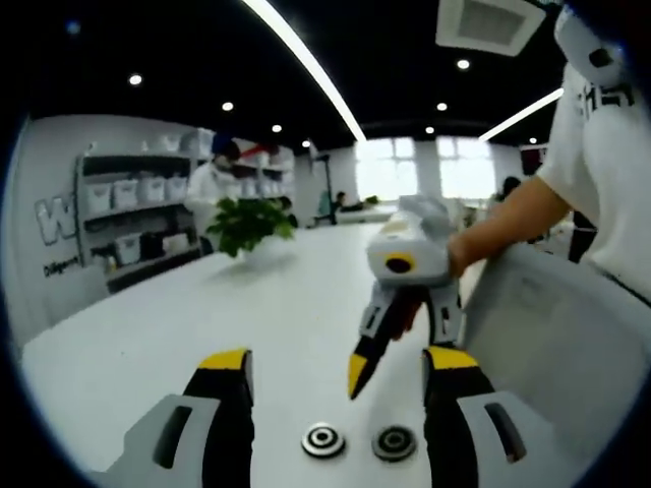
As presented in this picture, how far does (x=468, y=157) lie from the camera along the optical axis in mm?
3916

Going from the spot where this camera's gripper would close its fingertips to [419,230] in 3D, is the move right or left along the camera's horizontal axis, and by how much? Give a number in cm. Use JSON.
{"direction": "right", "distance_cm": 6.8}

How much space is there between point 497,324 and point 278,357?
0.33m

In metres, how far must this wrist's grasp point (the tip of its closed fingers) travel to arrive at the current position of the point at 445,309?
0.12

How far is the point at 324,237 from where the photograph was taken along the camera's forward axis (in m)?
1.38

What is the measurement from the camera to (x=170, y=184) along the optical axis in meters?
1.66

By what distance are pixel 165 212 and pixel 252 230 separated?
2.18 metres

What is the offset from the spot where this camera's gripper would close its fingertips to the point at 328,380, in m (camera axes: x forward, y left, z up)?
(0.144, 0.010, -0.121)

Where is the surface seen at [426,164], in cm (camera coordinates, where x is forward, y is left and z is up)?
(428.6, -212.6, 194.7)

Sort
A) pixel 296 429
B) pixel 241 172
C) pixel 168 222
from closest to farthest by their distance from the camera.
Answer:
1. pixel 296 429
2. pixel 168 222
3. pixel 241 172

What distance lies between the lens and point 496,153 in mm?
3633

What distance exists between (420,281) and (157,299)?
2.634 feet

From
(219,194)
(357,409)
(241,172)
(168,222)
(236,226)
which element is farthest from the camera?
(241,172)

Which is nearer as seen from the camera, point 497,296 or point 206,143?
point 497,296

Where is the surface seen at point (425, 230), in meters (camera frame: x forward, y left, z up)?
(0.170, -0.078, 0.017)

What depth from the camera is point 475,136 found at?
147.16 inches

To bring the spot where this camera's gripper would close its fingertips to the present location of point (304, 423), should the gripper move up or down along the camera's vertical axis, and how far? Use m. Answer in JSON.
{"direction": "down", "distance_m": 0.141}

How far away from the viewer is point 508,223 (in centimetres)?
20.1

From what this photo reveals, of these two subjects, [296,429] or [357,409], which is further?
[357,409]

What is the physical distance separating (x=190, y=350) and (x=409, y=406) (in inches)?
15.21

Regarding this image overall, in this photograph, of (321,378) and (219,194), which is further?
(219,194)

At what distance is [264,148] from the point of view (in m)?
3.48

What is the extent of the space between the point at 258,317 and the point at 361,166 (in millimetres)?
4793

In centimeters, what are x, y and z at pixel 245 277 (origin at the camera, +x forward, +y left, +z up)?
(74.1, 31.7, -9.8)

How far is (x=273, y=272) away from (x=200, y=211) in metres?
0.99

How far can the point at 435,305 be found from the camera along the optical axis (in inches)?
7.09

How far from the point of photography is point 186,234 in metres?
2.34
